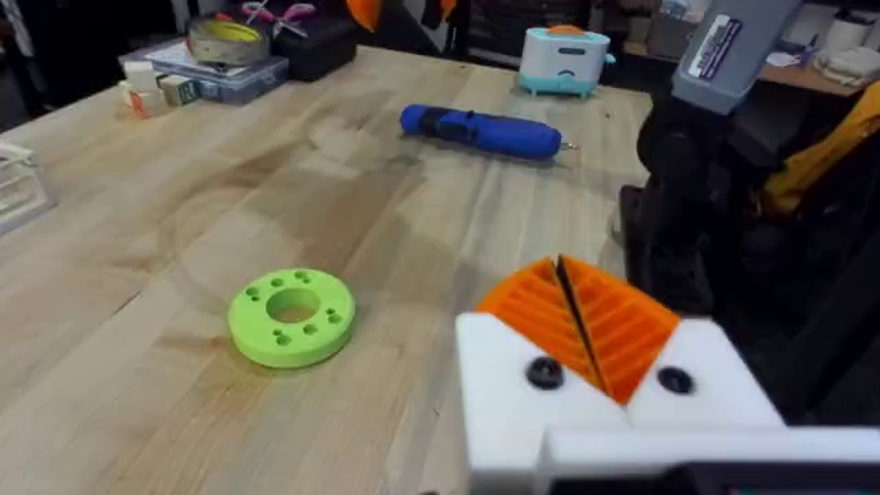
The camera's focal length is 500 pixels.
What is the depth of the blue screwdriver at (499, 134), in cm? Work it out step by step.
Real size ≈ 23.6 cm
Opposite edges: (400, 118), (574, 147)
Size in pixels = √((574 − 400)² + (147 − 118)²) = 176 px
Distance from the camera = focal length × real size ÷ size in pixels = 500 × 23.6 ÷ 176 = 67.0 cm
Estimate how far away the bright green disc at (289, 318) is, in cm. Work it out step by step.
Real size ≈ 8.6 cm
Opposite edges: (228, 318), (352, 318)
Size in pixels = 352 − 228 = 124 px
Distance from the camera = focal length × real size ÷ size in pixels = 500 × 8.6 ÷ 124 = 34.7 cm
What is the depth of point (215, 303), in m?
0.39
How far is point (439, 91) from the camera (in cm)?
80.5
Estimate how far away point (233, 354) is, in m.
0.35
